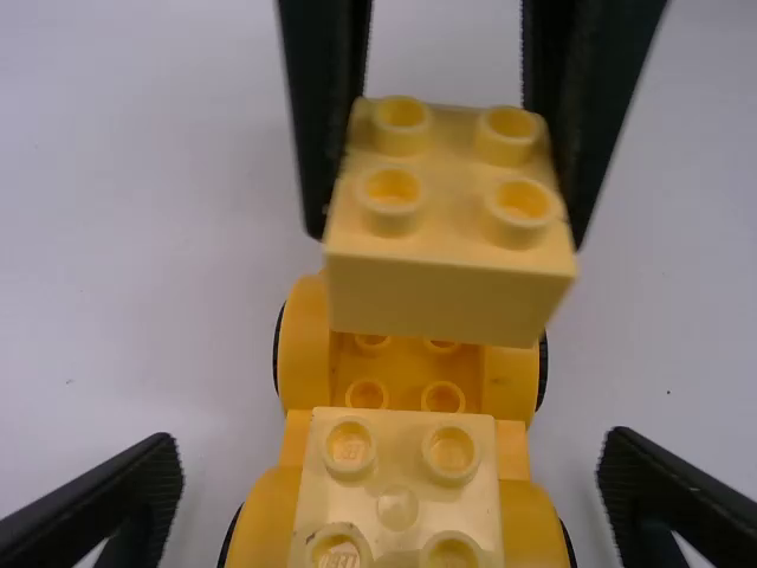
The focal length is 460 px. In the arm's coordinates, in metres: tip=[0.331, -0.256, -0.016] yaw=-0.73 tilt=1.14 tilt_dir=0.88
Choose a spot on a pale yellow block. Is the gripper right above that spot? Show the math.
Pale yellow block: at (399, 475)
Going straight down, the gripper lands at: (390, 456)
Gap right in the picture: about 0.003 m
Gap up in the picture: about -0.009 m
Picture right, in the arm's axes = (cos(yaw), sin(yaw)) = (cos(-0.73), sin(-0.73)) = (0.745, -0.667)
Picture up, in the arm's axes = (-sin(yaw), cos(yaw)) = (0.667, 0.745)
Move = gap right * picture right + gap up * picture up = 0.003 * (0.745, -0.667) + (-0.009) * (0.667, 0.745) = (-0.004, -0.009) m
Target = tip + move = (0.331, -0.256) + (-0.004, -0.009) = (0.327, -0.265) m
Distance to move = sqrt((-0.004)^2 + (-0.009)^2) = 0.010 m
Lined up (within 0.02 m)? 0.010 < 0.02, so yes
